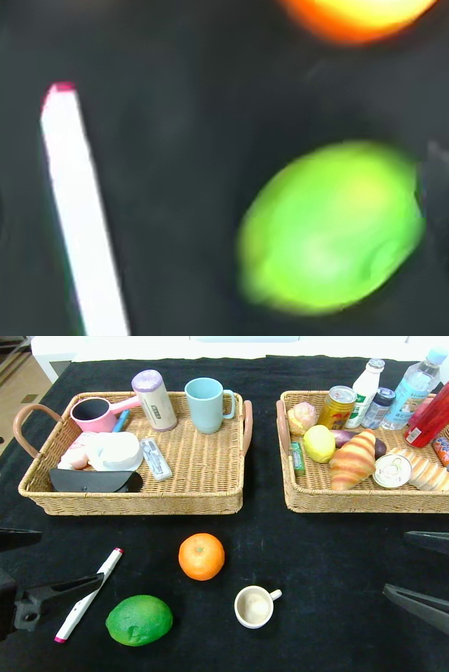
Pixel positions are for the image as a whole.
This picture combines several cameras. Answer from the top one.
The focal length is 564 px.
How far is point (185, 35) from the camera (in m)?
0.27
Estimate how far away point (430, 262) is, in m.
0.27
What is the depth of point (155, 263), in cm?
27.4
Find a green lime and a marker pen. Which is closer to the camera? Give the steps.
Green lime: at (333, 225), depth ≈ 21.6 cm
Marker pen: at (89, 248), depth ≈ 26.9 cm
Compare the depths: 21.6 < 26.9
Closer to the camera: green lime
